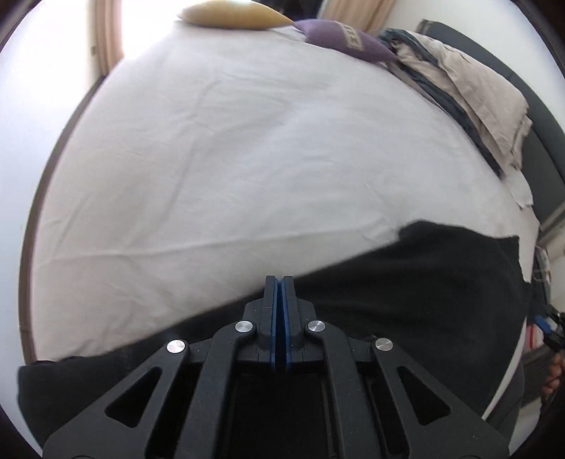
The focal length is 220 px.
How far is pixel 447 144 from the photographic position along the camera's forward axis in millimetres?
417

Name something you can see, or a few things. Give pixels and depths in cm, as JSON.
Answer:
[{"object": "pants", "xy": [406, 300], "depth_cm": 13.7}]

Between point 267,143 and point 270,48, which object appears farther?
point 270,48

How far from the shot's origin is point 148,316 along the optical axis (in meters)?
0.114

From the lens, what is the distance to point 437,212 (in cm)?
24.2

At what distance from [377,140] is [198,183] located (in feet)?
0.845

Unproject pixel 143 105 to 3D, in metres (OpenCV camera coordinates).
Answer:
(-0.170, -0.156, 0.207)

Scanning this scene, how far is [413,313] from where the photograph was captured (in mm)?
133

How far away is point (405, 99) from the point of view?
49.3cm

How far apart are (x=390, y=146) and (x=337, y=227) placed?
0.203 m

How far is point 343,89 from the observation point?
363mm

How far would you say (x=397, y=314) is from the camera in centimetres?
13.1

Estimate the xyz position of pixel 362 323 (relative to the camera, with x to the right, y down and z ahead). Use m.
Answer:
(0.055, 0.061, 0.126)

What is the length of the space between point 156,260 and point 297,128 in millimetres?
206

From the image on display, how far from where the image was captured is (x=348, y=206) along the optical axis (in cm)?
19.8

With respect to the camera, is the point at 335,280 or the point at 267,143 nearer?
the point at 335,280

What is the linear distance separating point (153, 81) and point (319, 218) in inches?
12.42

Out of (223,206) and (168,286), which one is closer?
(168,286)
